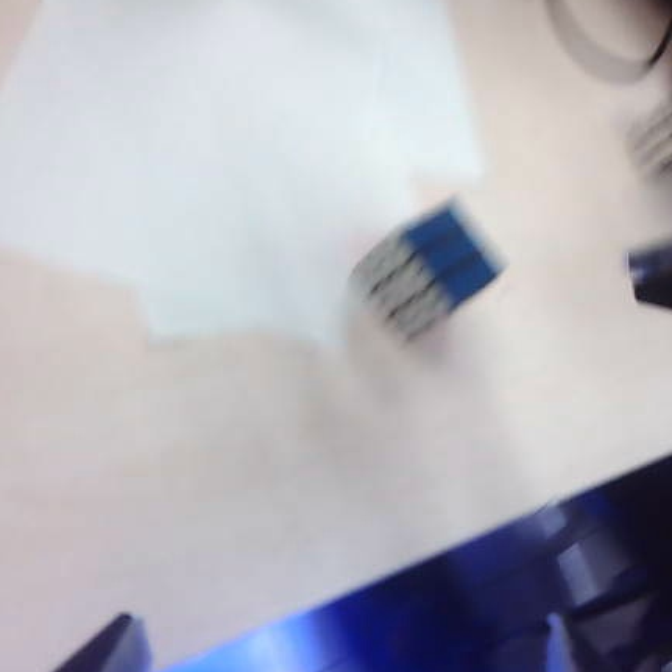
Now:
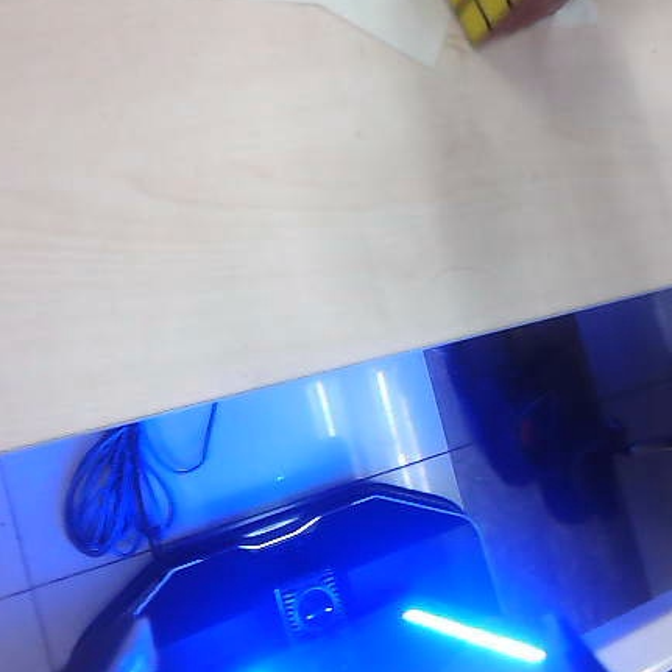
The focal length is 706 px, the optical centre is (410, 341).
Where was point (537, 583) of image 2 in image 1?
out of view
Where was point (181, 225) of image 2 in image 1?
[66, 534]
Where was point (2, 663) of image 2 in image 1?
out of view
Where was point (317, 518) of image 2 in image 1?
out of view
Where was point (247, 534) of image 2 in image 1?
out of view
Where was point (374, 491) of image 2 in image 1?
out of view
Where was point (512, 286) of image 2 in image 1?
[373, 546]
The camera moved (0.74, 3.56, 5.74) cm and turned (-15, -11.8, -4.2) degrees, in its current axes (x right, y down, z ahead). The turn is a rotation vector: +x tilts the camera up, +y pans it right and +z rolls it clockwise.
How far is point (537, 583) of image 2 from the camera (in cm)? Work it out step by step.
In image 1: out of view, so can't triangulate
Depth ≈ 111.2 cm
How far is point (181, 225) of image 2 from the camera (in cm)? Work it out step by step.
In image 1: (66, 534)
Lens distortion: small
Corrected for the turn = (66, 534) rotated by (15, 11.8, 4.2) degrees = (234, 319)
Disparity in y = 319 - 225 = 94 px
Pixels from centre = 319 - 341 = -22 px
Depth = (focal length * move down - pixels from centre * move ahead) / disparity = (706 * 3.56 - (-22) * 5.74) / 94 = (2513.36 - (-126.28)) / 94 = 2639.64 / 94 = 28.1 cm
